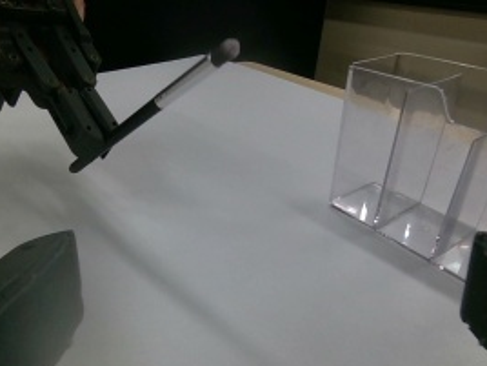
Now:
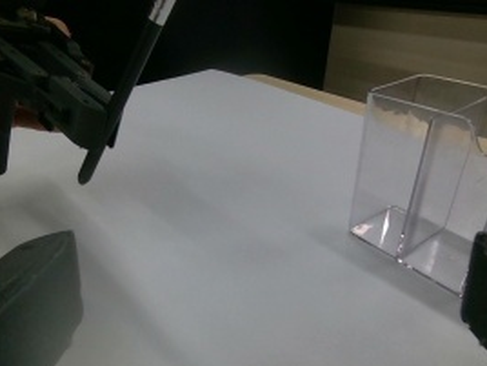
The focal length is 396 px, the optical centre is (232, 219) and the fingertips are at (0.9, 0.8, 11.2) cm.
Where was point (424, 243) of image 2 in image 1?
[400, 215]
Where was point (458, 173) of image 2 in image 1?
[431, 143]
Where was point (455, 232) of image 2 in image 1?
[430, 206]
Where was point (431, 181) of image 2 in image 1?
[406, 151]
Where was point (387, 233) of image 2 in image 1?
[366, 207]
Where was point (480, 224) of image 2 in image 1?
[450, 195]
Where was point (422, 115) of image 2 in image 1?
[397, 89]
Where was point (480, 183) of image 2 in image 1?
[450, 150]
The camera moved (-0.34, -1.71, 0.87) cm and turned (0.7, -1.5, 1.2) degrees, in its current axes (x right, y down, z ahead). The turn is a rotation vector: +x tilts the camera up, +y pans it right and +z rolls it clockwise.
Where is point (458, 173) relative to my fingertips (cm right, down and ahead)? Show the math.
Same point in image 1: (431, 143)
Lens distortion: small
With the camera's turn undone = (431, 143) rotated by (-0.7, 1.5, -1.2) degrees = (442, 143)
Shift in y = 143 - 173 = -30 px
Pixels from centre = 143 - 219 = -76 px
Depth = (focal length × move down - pixels from centre × move ahead) / shift = (396 × (-1.71) - (-76) × 0.87) / (-30) = (-677.16 - (-66.12)) / (-30) = -611.04 / (-30) = 20.4 cm
Right of the camera ≈ 11.8 cm
Down from the camera ≈ -2.4 cm
From the fingertips = (right, down, depth) - fingertips = (11.8, -2.4, 20.4) - (0.9, 0.8, 11.2) = (10.9, -3.2, 9.2) cm
Between the fingers? no
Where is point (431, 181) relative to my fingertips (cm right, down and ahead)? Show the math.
Same point in image 1: (406, 151)
Lens distortion: small
With the camera's turn undone = (406, 151) rotated by (-0.7, 1.5, -1.2) degrees = (417, 151)
Shift in y = 151 - 181 = -30 px
Pixels from centre = 151 - 219 = -68 px
Depth = (focal length × move down - pixels from centre × move ahead) / shift = (396 × (-1.71) - (-68) × 0.87) / (-30) = (-677.16 - (-59.16)) / (-30) = -618 / (-30) = 20.6 cm
Right of the camera = (x - centre x) × depth / focal length = (431 - 232) × 20.6 / 396 = 10.4 cm
Down from the camera = (y - centre y) × depth / focal length = (181 - 219) × 20.6 / 396 = -2.0 cm
From the fingertips = (right, down, depth) - fingertips = (10.4, -2.0, 20.6) - (0.9, 0.8, 11.2) = (9.5, -2.8, 9.4) cm
Between the fingers? no
